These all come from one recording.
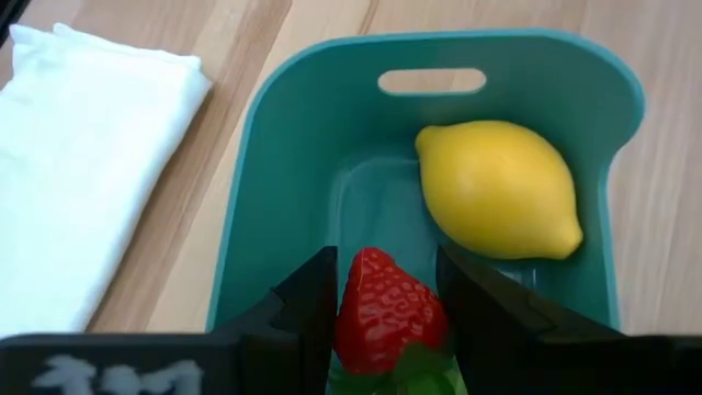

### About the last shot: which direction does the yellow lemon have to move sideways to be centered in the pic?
Left.

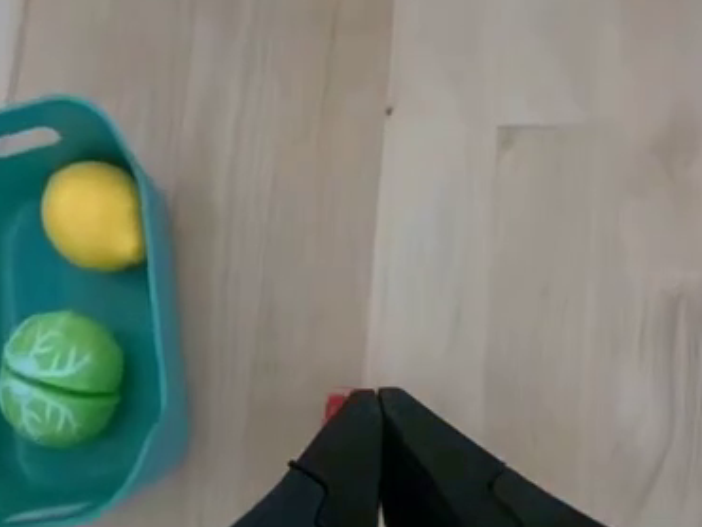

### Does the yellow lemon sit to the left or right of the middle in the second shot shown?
Left.

